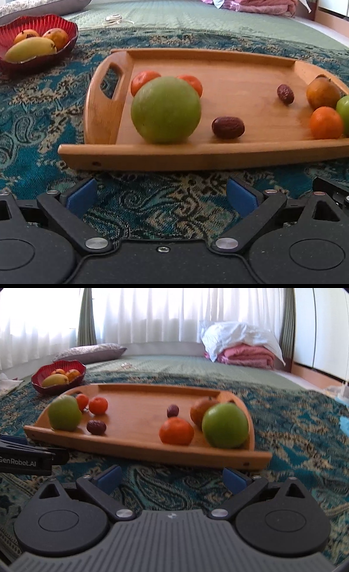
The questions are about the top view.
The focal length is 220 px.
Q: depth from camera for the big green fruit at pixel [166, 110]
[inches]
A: about 6.6in
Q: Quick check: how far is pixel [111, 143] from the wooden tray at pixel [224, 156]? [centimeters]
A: about 9.8cm
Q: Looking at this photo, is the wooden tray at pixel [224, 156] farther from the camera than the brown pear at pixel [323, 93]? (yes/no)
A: no
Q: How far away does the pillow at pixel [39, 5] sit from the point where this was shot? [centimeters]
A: about 88.0cm
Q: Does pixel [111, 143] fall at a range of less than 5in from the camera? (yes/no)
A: no
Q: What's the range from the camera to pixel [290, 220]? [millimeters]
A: about 88mm
